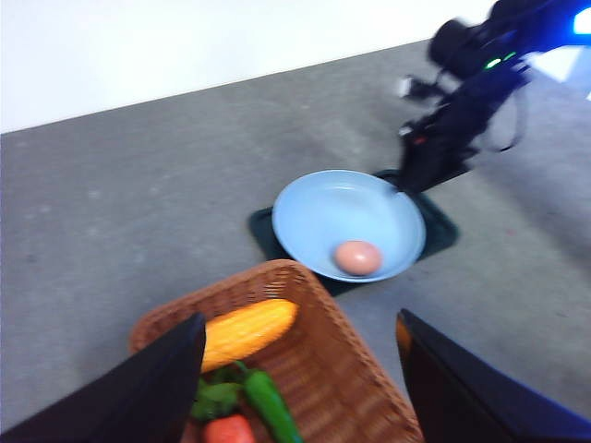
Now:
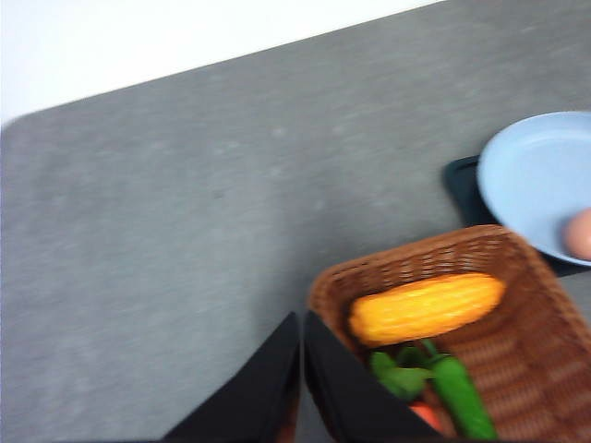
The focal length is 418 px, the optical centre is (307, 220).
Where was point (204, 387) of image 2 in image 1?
out of view
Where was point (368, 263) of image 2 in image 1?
[183, 303]
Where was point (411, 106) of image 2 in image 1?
[219, 168]
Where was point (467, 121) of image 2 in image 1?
[264, 179]
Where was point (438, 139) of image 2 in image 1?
[242, 194]
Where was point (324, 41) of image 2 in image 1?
[136, 110]
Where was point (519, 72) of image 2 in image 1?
[301, 139]
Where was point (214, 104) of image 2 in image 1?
[21, 170]
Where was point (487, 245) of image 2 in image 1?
[279, 275]
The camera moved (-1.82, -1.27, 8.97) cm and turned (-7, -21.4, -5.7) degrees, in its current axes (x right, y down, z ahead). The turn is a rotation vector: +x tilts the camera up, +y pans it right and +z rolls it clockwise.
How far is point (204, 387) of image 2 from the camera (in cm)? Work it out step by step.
Match in image 1: out of view, so can't triangulate
Depth ≈ 39.7 cm
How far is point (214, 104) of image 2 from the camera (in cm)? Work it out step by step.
Match in image 1: (21, 170)
Lens distortion: small
With the camera's turn undone = (21, 170) rotated by (7, 21.4, 5.7) degrees = (214, 111)
Shift in y = 111 - 104 = 7 px, too small to triangulate
Depth ≈ 64.5 cm
